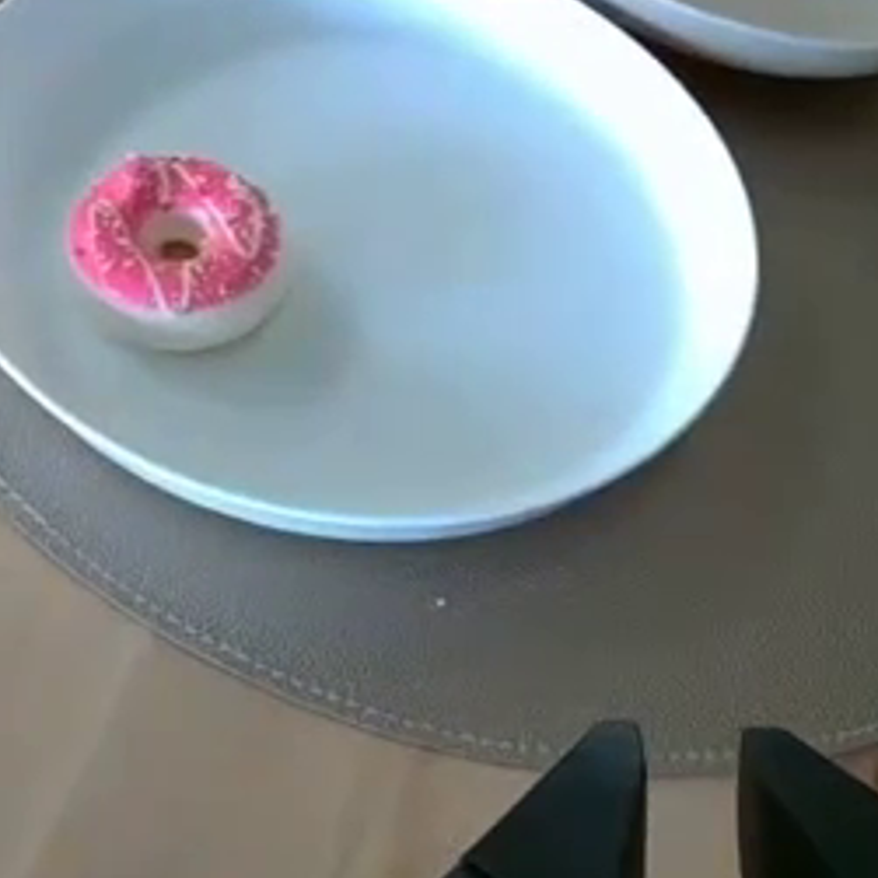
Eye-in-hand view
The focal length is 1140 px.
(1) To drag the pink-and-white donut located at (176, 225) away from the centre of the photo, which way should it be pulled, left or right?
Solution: left
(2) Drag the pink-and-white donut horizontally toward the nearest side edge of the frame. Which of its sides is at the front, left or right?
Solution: left
